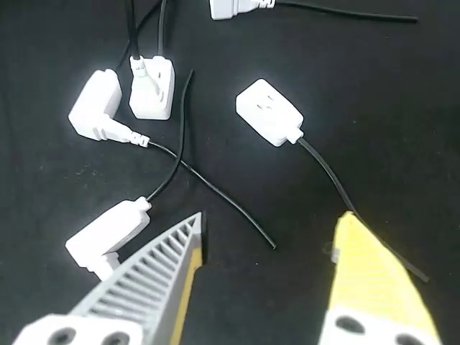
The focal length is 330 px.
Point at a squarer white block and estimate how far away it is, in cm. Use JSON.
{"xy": [152, 86], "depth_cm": 25.5}
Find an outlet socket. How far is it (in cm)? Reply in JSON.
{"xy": [269, 111], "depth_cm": 24.8}
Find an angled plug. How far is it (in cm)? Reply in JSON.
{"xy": [98, 104], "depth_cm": 24.8}
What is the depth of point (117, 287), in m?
0.09
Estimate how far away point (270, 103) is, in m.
0.25
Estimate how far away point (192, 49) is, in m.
0.29
